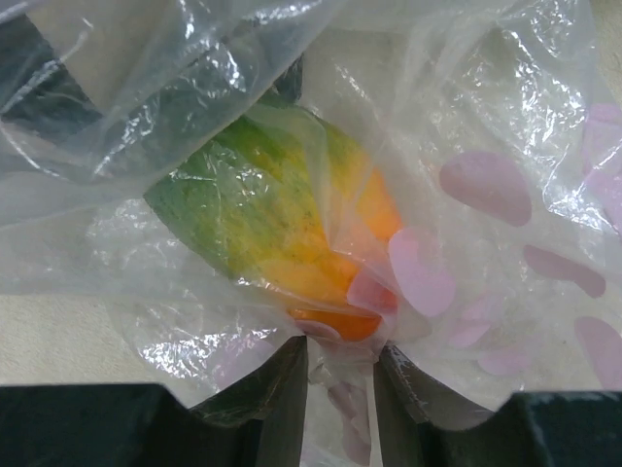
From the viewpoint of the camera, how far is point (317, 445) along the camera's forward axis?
0.572 feet

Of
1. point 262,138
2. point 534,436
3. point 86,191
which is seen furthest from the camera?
point 86,191

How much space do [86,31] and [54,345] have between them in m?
0.127

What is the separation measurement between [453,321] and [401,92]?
9.4cm

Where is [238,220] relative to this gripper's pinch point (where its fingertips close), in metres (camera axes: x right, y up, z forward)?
(-0.035, 0.042, 0.006)

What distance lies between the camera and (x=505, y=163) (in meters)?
0.163

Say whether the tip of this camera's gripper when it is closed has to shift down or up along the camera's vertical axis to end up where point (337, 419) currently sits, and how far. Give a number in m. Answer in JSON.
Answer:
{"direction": "down", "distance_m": 0.040}

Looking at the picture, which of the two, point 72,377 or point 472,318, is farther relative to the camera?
point 72,377

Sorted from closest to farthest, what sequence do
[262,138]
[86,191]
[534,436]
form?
[534,436] < [262,138] < [86,191]

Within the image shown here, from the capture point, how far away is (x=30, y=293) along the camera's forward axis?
7.22 inches

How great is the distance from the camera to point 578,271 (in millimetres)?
162

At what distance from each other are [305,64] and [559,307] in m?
0.143

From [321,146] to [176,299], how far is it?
0.084m

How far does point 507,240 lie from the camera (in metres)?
0.165

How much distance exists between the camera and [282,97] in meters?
0.164

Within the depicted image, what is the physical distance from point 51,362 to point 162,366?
4.8 centimetres

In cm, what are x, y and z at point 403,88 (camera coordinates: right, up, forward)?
(3.8, 5.9, 16.8)

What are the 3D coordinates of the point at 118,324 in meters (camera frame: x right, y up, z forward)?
(-0.079, -0.037, 0.180)

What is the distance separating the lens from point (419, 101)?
6.59 inches

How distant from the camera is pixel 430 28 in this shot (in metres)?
0.166

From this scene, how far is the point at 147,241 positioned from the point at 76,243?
30 millimetres

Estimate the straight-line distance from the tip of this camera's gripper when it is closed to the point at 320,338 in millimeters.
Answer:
13

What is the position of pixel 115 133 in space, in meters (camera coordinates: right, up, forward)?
(-0.074, 0.038, 0.166)

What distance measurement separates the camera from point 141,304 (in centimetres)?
17.5

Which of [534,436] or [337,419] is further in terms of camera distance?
[337,419]

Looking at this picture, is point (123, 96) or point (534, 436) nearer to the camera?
point (534, 436)

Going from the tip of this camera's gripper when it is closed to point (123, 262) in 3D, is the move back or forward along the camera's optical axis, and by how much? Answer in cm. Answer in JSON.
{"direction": "forward", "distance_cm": 2.8}
